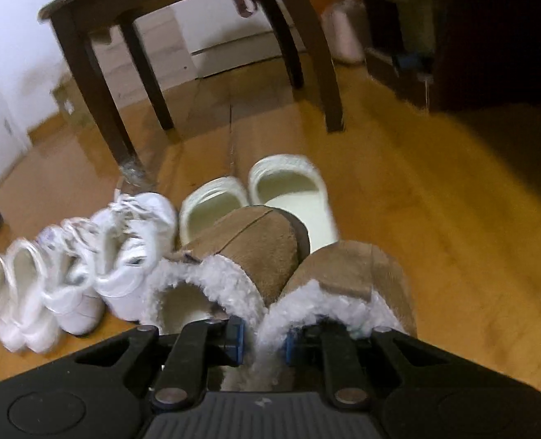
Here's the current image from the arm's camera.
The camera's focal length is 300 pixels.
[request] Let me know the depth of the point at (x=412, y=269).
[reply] About 35.7 cm
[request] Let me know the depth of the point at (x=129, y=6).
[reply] About 36.8 cm
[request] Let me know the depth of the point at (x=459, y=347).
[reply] About 26.4 cm
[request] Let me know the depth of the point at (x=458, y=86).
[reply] About 54.4 cm
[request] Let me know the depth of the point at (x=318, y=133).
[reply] About 65.2 cm
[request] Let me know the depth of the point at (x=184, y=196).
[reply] About 57.6 cm
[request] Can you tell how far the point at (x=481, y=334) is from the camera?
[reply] About 26.6 cm
